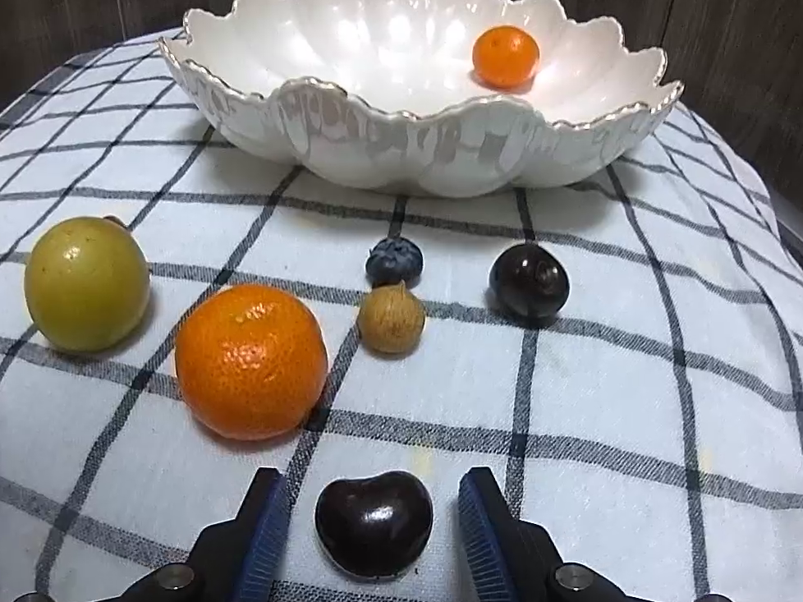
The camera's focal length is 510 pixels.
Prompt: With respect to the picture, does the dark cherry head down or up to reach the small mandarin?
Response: up

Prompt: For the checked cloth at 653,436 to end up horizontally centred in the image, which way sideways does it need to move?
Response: left

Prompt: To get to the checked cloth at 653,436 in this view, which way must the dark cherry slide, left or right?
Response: right

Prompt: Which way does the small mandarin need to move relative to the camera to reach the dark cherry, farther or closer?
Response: closer

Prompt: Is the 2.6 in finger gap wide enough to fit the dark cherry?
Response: yes

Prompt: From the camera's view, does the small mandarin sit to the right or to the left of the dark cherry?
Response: right

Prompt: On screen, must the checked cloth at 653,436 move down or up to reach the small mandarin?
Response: up

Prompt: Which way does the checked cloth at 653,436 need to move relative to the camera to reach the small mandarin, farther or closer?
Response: farther

